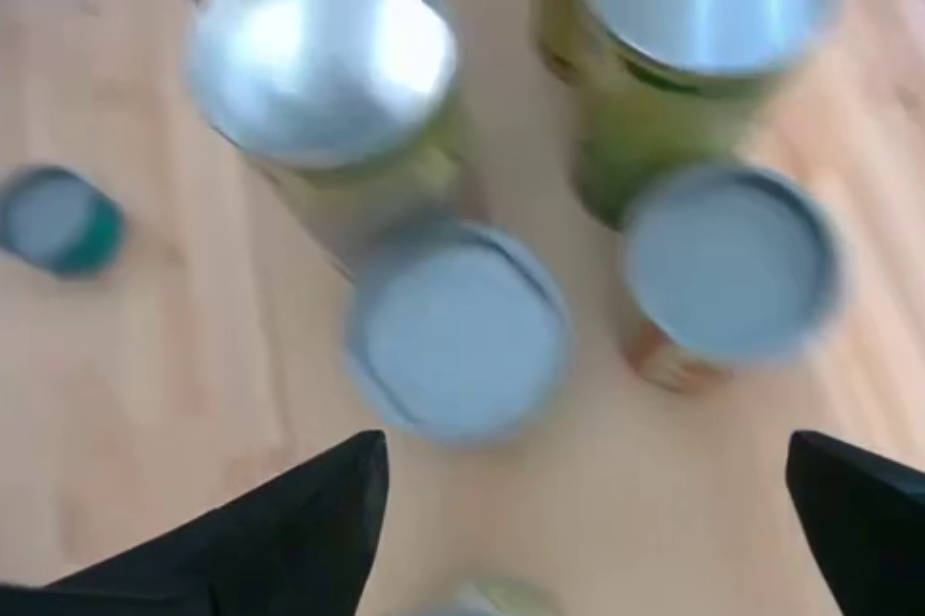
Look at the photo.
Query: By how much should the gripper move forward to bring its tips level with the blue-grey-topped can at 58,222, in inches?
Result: 11.3 in from the fingertips.
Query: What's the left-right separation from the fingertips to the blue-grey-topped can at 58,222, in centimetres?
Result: Approximately 31.0 cm left.
